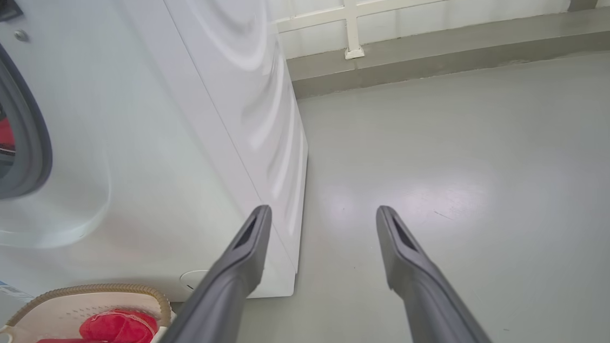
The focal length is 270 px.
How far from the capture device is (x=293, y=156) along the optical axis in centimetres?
56.1

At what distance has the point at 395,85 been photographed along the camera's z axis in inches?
36.09

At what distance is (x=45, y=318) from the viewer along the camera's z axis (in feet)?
1.36

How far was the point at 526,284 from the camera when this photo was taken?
1.267ft

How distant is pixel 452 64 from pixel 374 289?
2.633 feet

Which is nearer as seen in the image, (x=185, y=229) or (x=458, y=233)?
(x=185, y=229)

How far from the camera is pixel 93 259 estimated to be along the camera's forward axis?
376 millimetres

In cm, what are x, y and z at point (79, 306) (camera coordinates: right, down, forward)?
(-36.0, 21.6, 42.1)

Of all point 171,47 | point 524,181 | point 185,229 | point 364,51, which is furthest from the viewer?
point 364,51

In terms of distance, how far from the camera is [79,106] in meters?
0.23

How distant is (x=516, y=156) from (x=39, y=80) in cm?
77.7

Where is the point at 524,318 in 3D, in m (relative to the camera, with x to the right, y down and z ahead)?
(0.311, 0.210, 0.355)

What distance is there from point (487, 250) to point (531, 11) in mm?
1030

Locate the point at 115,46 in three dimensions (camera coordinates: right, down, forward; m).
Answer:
(-0.125, -0.083, 0.174)

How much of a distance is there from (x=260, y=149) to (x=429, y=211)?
36.5 cm

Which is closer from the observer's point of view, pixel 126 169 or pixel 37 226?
pixel 126 169

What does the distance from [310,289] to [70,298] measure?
0.38 m

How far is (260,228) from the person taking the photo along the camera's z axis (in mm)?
90

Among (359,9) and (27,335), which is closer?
(27,335)

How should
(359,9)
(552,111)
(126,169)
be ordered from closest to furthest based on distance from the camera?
(126,169) → (552,111) → (359,9)

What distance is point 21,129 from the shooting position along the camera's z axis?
0.811ft

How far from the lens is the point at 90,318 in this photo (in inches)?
16.18

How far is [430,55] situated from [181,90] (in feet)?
2.94
